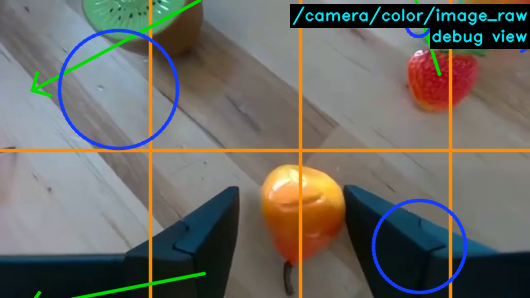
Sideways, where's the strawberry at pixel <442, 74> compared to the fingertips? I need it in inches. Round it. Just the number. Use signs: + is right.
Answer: 2
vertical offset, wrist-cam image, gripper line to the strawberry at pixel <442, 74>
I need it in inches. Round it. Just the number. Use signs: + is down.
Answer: -2
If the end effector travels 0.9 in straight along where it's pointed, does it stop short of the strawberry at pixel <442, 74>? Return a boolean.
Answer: false
